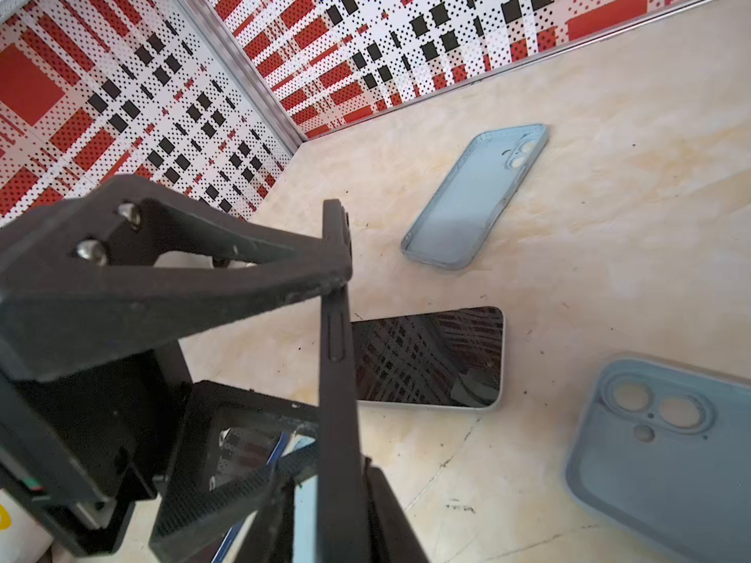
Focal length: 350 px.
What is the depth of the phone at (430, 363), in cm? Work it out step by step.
True span ≈ 6.7 cm
Edges: (427, 313), (434, 405)
Span in pixels = √((434 − 427)² + (405 − 313)²) = 92 px
Distance = focal length × true span ÷ span in pixels = 350 × 6.7 ÷ 92 = 25.5 cm
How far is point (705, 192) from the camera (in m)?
0.204
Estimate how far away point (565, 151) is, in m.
0.285
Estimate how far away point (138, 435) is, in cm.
12.1
